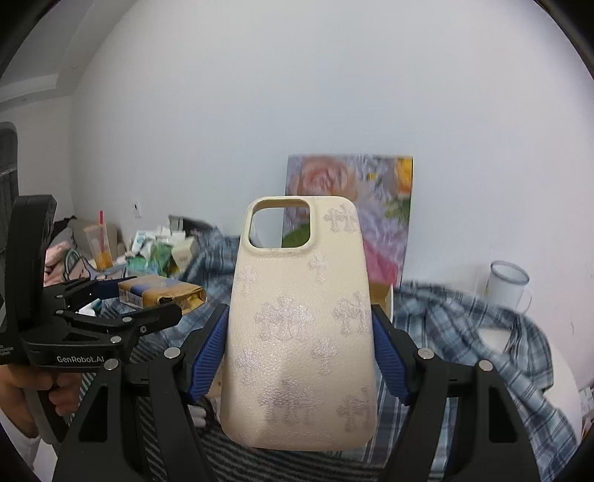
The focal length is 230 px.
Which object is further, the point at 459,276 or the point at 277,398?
the point at 459,276

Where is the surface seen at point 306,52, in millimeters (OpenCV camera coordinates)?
(26, -504, 428)

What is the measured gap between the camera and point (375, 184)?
1.488 ft

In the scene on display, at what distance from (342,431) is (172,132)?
93.2 cm

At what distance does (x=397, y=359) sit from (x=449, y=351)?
1.017 ft

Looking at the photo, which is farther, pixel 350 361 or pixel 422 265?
pixel 422 265

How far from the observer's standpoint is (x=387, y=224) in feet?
1.483

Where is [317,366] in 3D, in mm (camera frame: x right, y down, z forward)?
(9, 51, 88)

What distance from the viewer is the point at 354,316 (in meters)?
0.101

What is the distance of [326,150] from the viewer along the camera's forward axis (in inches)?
19.87

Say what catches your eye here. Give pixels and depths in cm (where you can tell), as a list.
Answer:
- cream phone case [300,326]: 9.9 cm
- white enamel mug [506,283]

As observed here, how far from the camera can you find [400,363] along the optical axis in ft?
0.228

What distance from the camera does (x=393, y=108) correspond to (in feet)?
1.333

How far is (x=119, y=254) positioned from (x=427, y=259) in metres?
1.513

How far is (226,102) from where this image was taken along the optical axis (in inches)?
22.22

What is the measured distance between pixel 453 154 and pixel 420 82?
183 millimetres

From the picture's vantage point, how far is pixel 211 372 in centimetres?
7.9

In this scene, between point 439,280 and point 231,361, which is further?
point 439,280
